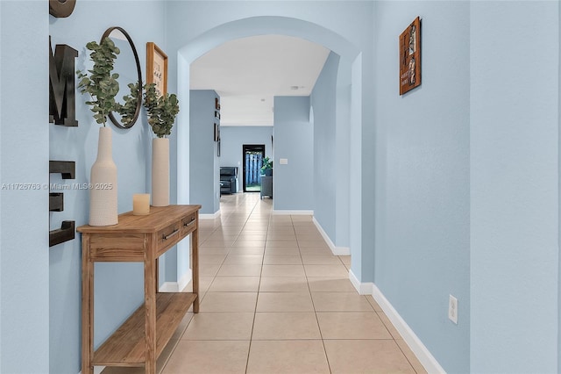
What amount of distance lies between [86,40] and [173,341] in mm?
1681

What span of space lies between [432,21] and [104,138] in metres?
1.67

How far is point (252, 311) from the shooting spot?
8.85 ft

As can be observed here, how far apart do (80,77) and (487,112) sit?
163cm

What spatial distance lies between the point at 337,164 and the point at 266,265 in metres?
1.58

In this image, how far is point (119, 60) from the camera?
2.20m

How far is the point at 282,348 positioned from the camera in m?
2.12

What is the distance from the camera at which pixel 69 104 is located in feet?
5.17

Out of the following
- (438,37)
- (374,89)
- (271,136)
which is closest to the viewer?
(438,37)

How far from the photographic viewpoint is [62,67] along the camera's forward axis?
1519 millimetres

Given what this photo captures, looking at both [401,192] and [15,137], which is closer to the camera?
[15,137]

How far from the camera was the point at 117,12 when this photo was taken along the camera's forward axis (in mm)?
2152

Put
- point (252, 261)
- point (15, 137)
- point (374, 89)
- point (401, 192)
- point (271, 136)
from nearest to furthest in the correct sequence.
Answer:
point (15, 137) < point (401, 192) < point (374, 89) < point (252, 261) < point (271, 136)

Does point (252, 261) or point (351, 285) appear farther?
point (252, 261)

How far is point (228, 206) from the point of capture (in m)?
10.0

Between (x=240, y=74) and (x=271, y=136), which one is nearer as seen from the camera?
(x=240, y=74)

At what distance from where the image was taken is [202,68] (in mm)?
5883

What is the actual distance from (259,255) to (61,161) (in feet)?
10.2

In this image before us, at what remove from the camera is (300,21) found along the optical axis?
2986 mm

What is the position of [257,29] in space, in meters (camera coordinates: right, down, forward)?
(-0.20, -1.33, 3.17)

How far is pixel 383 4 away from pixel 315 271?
243cm

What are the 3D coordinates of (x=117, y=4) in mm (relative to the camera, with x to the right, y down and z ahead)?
(-935, -1040, 2150)

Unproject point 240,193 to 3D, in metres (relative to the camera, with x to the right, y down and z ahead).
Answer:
(-1.60, 0.26, 15.04)
